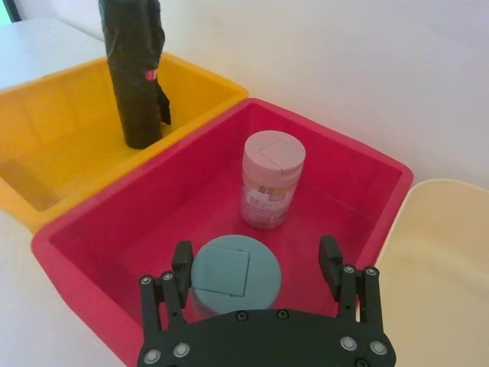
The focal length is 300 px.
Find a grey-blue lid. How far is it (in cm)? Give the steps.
Location: (237, 275)
Edges: (191, 278), (279, 267)
Size in pixels = sqrt((279 - 191)^2 + (278 - 267)^2) = 89 px
Actual size ≈ 4.7 cm
Distance = focal length * actual size / size in pixels = 300 * 4.7 / 89 = 15.8 cm
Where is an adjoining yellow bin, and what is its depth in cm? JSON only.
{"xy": [63, 149], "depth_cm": 33.4}
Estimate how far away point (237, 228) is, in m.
0.281
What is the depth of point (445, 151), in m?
0.305
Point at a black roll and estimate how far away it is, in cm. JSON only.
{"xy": [131, 22], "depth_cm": 24.5}
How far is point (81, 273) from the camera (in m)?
0.167
